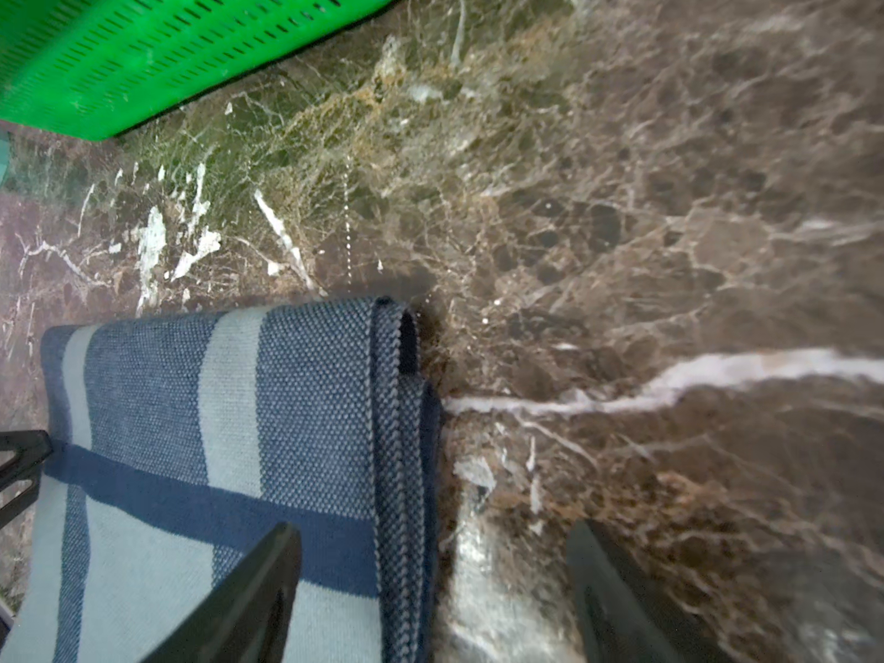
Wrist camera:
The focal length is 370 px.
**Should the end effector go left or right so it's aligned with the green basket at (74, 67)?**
Left

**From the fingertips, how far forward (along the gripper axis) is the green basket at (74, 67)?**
About 14.9 centimeters

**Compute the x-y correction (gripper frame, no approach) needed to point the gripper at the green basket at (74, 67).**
Left: 17.4 centimeters and up: 11.5 centimeters

